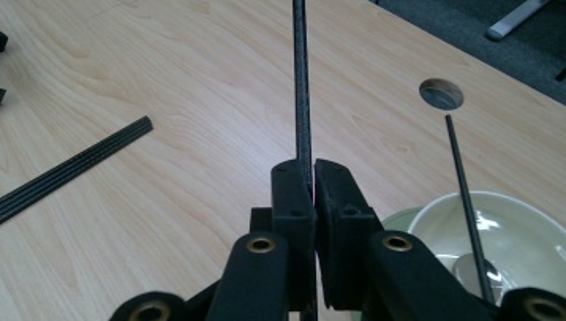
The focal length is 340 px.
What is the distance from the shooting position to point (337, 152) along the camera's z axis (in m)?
0.341

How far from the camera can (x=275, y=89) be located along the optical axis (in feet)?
1.264

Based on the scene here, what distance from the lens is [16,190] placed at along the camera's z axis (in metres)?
0.300

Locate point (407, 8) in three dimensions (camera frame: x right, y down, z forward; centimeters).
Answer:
(56.7, -69.4, 157.8)

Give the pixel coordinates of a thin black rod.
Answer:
(299, 51)

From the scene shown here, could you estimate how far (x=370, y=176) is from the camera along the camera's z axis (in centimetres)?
32.7

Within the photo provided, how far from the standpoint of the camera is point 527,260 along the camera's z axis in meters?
0.248

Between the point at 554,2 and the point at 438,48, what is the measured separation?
172.3 centimetres

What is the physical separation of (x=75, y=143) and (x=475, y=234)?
36.5 cm

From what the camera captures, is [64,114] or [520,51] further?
[520,51]

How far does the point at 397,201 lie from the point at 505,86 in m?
0.216

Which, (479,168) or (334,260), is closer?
(334,260)

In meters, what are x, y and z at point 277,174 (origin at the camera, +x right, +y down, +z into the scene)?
(-0.002, 0.004, 0.097)

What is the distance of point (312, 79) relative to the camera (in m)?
0.396

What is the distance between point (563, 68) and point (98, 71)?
167.6 centimetres

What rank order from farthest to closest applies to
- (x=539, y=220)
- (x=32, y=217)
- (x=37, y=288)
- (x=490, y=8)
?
1. (x=490, y=8)
2. (x=32, y=217)
3. (x=37, y=288)
4. (x=539, y=220)

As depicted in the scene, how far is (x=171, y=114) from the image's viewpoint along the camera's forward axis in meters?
0.360

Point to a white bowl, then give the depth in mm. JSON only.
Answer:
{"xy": [533, 237], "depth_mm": 239}

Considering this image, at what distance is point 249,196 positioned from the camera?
0.310 m
